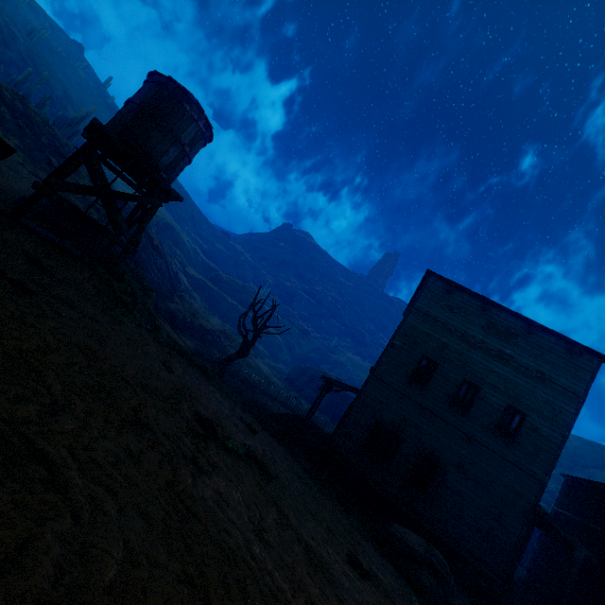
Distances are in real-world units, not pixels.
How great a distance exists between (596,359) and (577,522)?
393 inches

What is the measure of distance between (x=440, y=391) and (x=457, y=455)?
8.71 feet

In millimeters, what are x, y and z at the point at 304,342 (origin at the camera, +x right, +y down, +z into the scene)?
(607, 10326, 77750)

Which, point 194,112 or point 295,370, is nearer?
point 194,112

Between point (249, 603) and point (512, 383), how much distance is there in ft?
49.8

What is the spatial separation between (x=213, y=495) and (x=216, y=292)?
177 feet

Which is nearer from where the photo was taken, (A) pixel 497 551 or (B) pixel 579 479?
(A) pixel 497 551

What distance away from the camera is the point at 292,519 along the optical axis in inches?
211

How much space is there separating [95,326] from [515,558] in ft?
64.5

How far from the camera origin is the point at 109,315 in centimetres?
779

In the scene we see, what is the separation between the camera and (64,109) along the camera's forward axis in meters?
44.0

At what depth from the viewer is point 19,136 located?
17328 mm

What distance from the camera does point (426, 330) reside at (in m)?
14.9

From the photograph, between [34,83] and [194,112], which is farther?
[34,83]

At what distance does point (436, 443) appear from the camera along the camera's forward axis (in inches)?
525

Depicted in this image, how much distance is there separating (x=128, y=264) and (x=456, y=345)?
57.1 feet

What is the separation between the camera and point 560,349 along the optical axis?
45.0 ft

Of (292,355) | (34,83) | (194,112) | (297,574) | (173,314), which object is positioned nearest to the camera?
(297,574)

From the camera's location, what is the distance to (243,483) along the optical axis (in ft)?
15.9

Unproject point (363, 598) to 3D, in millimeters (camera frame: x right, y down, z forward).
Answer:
(995, 4837, 4938)

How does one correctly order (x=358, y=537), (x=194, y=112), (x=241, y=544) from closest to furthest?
(x=241, y=544) → (x=358, y=537) → (x=194, y=112)

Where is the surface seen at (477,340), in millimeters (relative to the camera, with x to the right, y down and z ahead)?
(8333, 1819, 14375)

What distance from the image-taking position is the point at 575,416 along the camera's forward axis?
12820 mm
